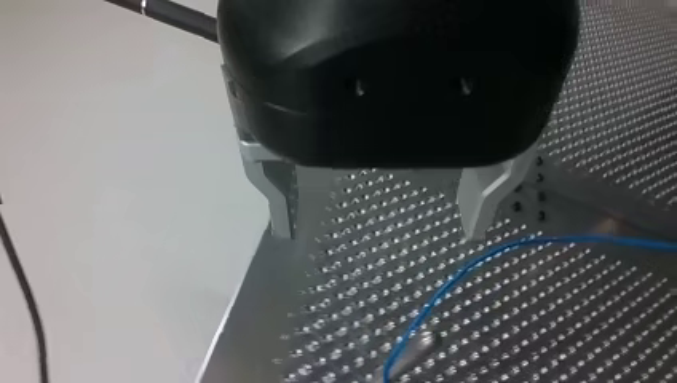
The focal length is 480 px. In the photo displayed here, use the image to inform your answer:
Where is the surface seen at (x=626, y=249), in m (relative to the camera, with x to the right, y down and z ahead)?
(0.330, 0.050, 0.568)

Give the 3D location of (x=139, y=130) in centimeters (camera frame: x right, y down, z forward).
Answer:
(-20.4, -7.7, 48.6)

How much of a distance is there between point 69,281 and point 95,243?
1.47 inches

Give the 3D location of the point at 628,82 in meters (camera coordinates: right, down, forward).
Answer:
(0.471, -0.206, 0.806)

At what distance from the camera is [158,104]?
1.703 feet

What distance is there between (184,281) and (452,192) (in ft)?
0.983

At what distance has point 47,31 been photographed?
1.782 feet

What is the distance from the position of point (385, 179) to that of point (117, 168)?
265 millimetres

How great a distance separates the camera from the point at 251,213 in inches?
18.23

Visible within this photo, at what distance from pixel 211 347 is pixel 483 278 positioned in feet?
0.877

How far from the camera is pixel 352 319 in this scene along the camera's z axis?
1.370 feet

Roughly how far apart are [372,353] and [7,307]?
0.278 m

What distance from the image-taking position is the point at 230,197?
1.535ft

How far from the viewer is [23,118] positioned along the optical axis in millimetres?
452

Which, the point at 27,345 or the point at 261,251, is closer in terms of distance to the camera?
the point at 27,345

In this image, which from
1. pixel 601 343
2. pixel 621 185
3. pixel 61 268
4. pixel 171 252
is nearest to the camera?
pixel 61 268

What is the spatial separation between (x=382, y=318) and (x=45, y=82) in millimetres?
409

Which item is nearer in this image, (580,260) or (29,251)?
(29,251)

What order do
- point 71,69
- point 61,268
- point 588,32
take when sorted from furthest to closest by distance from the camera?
point 588,32
point 71,69
point 61,268

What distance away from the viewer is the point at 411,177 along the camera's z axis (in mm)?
537

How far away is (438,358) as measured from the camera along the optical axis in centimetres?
42.1

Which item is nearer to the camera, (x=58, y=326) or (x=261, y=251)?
(x=58, y=326)

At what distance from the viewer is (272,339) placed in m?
0.389
